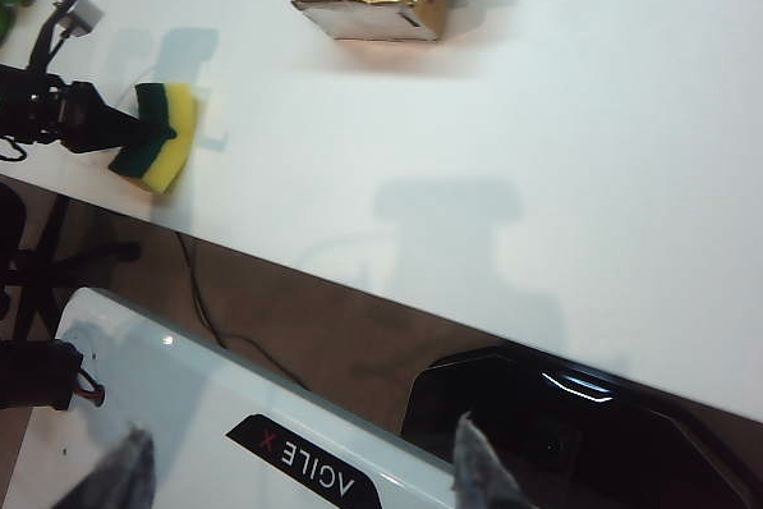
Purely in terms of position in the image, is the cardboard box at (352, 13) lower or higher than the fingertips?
higher
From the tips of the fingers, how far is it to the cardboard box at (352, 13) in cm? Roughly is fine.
34
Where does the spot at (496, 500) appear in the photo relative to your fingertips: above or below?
below
